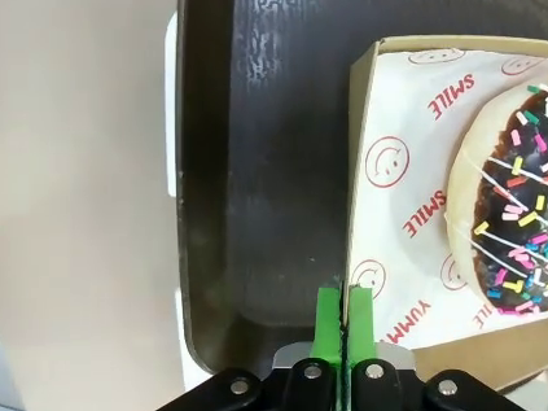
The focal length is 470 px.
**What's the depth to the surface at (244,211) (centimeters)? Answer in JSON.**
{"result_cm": 21.9}

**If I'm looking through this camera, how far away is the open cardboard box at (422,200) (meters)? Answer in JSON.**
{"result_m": 0.151}

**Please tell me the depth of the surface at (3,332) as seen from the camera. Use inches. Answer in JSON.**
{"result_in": 20.3}

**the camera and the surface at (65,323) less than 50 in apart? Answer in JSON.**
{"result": true}

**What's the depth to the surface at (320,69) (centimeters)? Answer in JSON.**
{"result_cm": 19.7}

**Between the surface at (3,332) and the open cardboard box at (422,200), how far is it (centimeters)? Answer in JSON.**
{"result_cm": 56.4}

